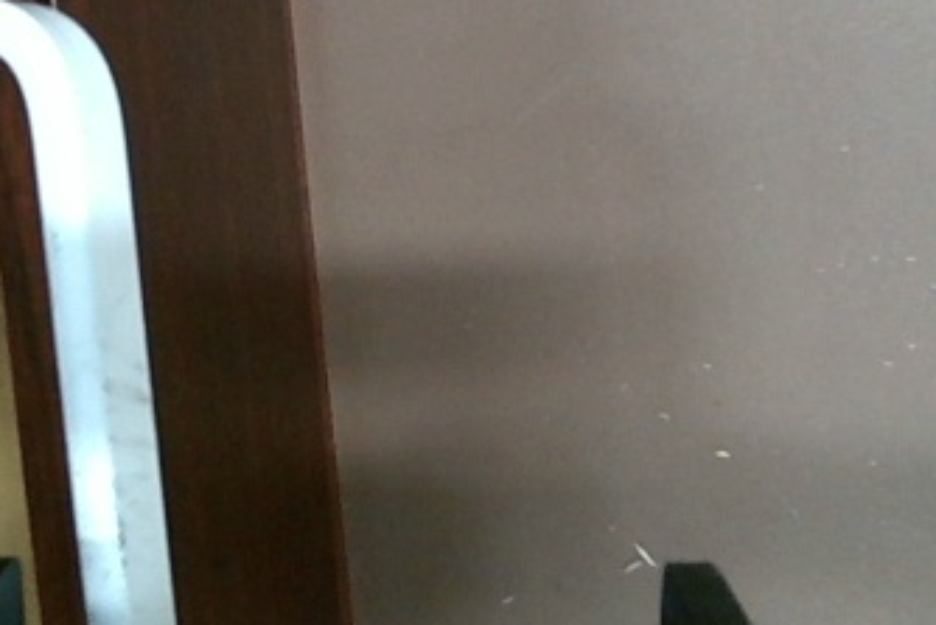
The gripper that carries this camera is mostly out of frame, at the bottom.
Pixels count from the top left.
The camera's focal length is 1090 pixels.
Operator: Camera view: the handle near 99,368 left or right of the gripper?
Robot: left
